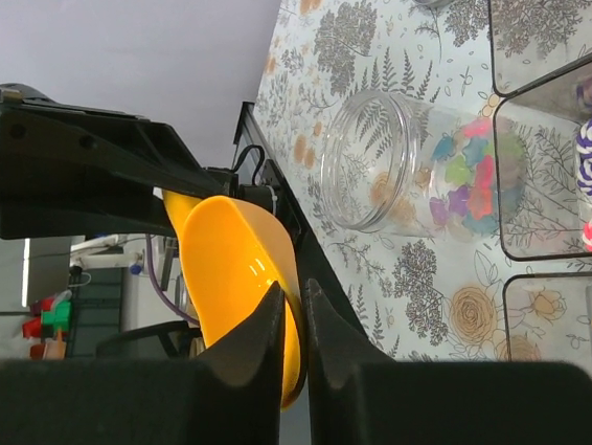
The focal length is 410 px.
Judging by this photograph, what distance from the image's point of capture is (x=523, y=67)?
256 mm

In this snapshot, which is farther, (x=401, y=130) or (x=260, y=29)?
(x=260, y=29)

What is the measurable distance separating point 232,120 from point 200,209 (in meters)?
0.685

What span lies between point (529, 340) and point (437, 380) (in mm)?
245

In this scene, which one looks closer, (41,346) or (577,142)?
(577,142)

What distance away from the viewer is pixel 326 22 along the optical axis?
1.726ft

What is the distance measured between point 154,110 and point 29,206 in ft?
2.053

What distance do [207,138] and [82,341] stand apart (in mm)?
2461

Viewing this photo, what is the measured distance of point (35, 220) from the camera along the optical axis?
235 mm

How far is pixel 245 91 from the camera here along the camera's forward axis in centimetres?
82.5

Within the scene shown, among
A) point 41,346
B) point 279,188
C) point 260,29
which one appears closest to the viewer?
point 279,188

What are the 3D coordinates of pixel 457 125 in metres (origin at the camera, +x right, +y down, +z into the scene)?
(0.111, -0.067, 0.283)

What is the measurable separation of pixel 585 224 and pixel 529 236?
3.2 cm

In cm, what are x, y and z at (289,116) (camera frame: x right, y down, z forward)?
(-1.0, -15.8, 62.0)

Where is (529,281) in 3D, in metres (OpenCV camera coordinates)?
(0.139, 0.035, 0.240)

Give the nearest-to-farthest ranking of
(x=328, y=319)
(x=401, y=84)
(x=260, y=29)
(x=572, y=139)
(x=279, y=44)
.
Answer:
(x=328, y=319)
(x=572, y=139)
(x=401, y=84)
(x=279, y=44)
(x=260, y=29)

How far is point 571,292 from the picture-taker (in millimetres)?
217

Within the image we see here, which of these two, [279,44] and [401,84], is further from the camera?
[279,44]

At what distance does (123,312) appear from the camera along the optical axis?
2.816 m

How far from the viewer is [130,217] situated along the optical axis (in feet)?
0.817

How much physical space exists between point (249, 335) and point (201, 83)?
0.779 metres

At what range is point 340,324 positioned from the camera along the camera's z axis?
0.324 ft

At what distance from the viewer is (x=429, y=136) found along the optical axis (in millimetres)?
271
